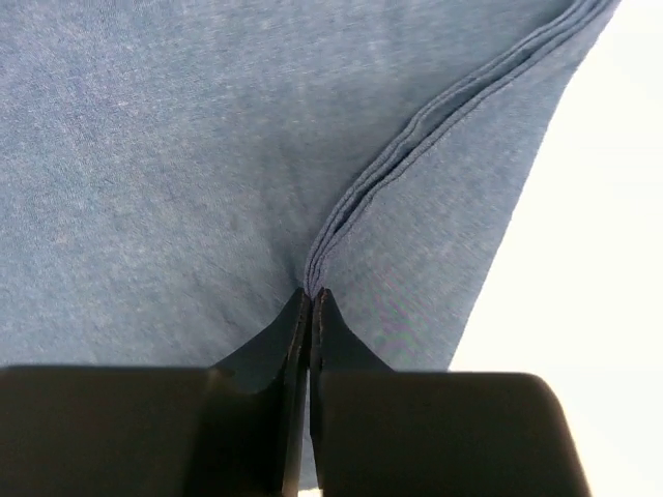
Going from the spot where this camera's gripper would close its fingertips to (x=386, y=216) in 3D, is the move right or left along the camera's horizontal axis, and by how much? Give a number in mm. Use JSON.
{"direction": "right", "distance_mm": 26}

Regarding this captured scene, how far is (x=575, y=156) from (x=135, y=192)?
16.0 centimetres

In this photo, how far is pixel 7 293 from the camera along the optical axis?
146 mm

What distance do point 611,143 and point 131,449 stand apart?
0.179 meters

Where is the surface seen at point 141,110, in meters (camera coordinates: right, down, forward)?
(-0.061, -0.046, 0.129)

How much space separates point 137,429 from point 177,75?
0.405 feet

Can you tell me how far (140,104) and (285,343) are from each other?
92 mm

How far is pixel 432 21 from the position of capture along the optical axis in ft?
0.419

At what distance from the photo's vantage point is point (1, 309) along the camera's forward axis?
0.485 ft

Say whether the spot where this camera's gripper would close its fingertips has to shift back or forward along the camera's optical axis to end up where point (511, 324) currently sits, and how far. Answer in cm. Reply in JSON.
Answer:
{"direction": "forward", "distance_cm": 2.5}

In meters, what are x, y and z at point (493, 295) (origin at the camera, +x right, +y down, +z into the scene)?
(0.067, 0.017, 0.168)

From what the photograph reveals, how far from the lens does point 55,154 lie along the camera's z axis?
0.131 metres

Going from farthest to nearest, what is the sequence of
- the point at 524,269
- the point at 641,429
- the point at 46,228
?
the point at 641,429 → the point at 524,269 → the point at 46,228

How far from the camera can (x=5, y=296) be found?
14.6 cm

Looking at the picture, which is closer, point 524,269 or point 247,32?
point 247,32

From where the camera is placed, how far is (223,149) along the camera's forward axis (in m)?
0.136

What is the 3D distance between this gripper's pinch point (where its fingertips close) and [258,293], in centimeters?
2.3

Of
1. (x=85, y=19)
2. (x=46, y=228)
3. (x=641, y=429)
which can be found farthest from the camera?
(x=641, y=429)

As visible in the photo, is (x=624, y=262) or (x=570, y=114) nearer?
(x=570, y=114)

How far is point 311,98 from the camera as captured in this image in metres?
0.133

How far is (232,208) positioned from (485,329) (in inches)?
4.56

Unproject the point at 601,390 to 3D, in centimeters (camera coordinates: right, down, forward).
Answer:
(13.1, 6.6, 19.4)

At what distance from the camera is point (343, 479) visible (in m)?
0.029

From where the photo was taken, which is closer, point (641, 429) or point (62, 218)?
point (62, 218)

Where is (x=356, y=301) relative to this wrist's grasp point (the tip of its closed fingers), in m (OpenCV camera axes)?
(0.016, 0.002, 0.010)

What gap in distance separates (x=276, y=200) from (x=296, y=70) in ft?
0.141

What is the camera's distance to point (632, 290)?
0.175m
